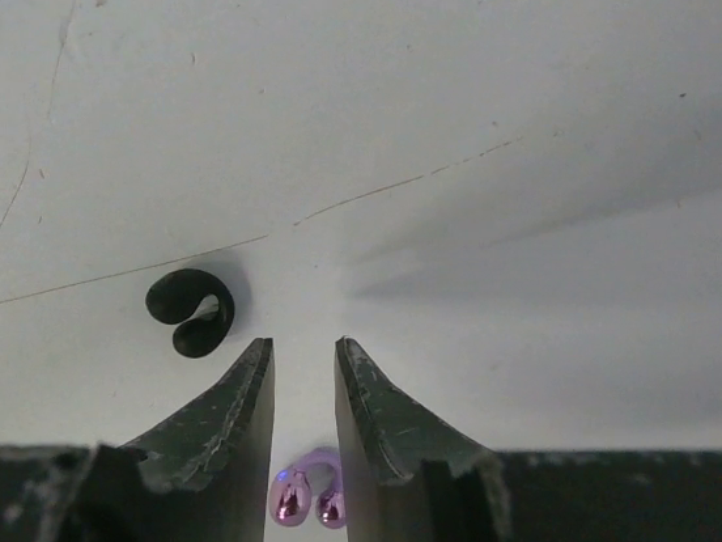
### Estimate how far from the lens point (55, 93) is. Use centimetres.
Approximately 14.1cm

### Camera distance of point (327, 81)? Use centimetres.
Approximately 14.8cm

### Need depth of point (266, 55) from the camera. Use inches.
Approximately 5.7in

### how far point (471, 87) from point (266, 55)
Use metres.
Approximately 0.054m

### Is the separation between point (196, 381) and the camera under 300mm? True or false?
True

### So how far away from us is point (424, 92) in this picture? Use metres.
Approximately 0.151m

